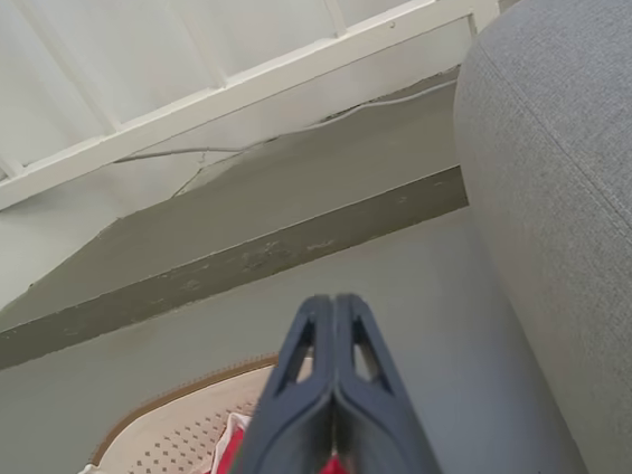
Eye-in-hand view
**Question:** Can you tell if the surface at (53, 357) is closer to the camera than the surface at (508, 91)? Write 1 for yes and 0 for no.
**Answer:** 0

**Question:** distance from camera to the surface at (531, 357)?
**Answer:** 597 millimeters

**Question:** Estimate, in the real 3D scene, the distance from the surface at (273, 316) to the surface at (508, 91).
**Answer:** 497 millimeters

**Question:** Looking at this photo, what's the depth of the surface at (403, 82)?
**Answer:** 1104 millimeters

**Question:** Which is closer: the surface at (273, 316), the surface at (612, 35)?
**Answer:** the surface at (612, 35)

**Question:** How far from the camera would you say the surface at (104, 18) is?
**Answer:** 1022 millimeters

